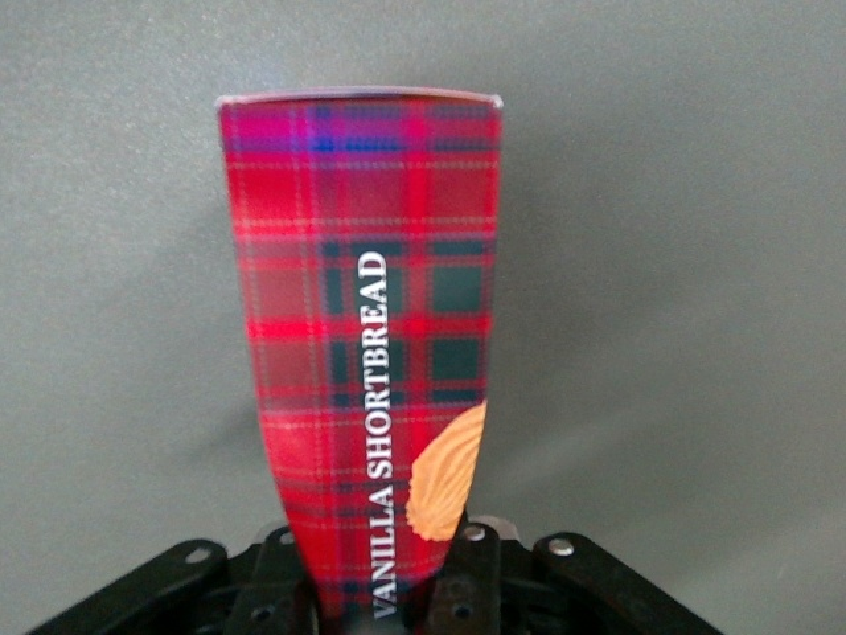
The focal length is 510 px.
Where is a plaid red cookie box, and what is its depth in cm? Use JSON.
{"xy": [362, 188], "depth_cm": 7.5}
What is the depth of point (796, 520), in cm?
26.5
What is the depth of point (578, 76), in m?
0.173
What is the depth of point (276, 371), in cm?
8.3
